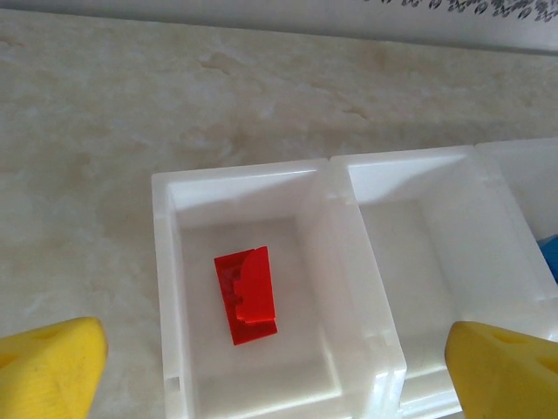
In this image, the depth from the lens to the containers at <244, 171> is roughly 22.9 cm.
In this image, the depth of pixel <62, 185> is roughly 28.9 cm.
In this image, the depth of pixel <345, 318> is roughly 22.0 cm.
